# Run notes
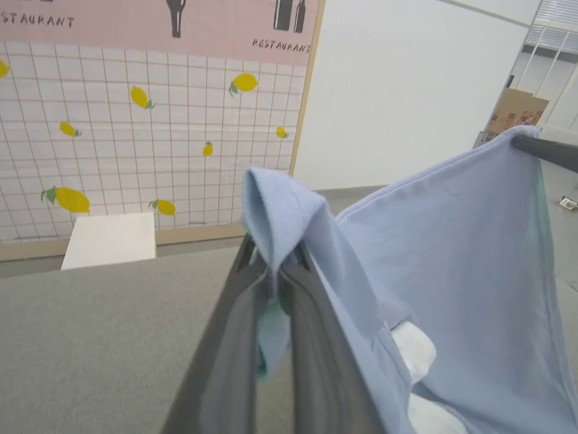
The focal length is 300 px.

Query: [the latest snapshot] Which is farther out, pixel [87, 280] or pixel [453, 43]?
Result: pixel [453, 43]
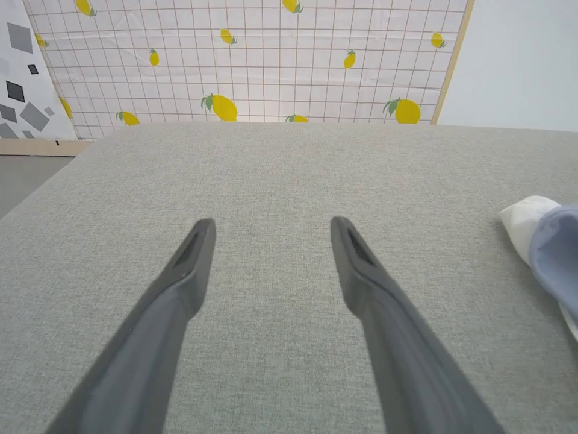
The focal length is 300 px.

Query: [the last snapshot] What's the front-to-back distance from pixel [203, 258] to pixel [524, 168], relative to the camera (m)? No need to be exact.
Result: 0.26
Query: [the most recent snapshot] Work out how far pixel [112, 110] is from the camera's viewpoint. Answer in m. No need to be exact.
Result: 0.96
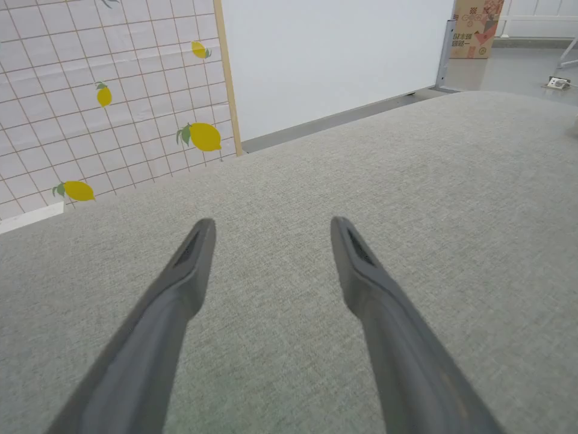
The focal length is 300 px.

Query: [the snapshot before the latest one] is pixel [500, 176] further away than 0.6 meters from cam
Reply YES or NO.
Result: NO.
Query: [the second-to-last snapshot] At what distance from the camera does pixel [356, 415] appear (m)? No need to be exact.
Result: 0.17
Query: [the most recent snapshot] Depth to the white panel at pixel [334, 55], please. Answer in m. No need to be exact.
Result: 1.08
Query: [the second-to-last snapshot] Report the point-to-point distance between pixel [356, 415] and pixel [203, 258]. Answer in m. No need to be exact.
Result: 0.14
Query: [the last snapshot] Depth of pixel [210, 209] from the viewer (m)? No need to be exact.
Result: 0.22
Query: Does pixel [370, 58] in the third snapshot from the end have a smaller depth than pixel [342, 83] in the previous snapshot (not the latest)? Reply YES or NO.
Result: NO.
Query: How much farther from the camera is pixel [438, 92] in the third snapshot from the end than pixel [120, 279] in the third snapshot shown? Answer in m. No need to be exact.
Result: 1.16
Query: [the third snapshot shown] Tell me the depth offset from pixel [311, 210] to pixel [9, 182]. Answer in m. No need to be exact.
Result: 0.36
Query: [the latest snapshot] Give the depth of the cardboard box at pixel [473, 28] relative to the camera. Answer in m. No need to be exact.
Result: 2.16
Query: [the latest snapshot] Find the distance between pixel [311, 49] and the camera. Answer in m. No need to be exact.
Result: 1.01
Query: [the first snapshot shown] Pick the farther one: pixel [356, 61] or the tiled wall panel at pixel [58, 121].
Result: pixel [356, 61]
